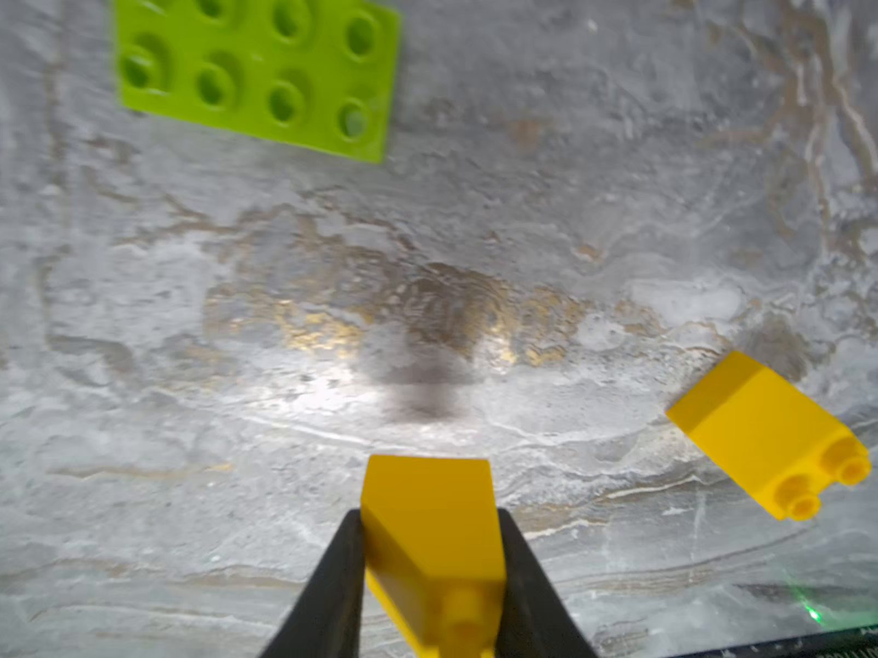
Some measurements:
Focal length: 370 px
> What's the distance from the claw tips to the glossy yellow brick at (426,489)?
0.6 in
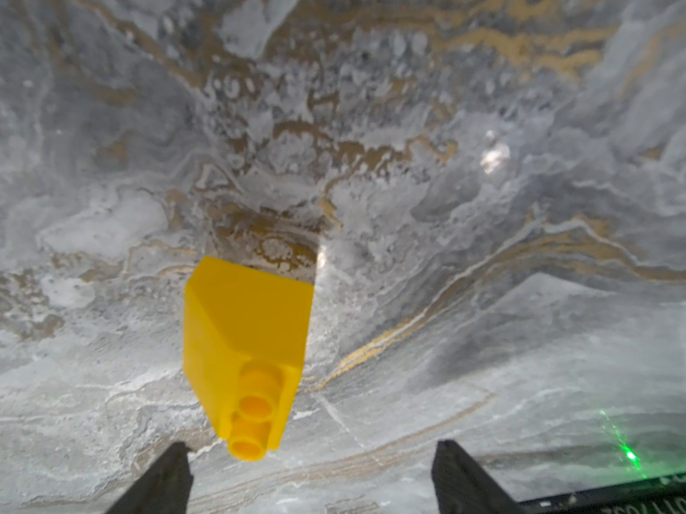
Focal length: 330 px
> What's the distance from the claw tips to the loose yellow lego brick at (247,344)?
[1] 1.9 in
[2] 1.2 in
1
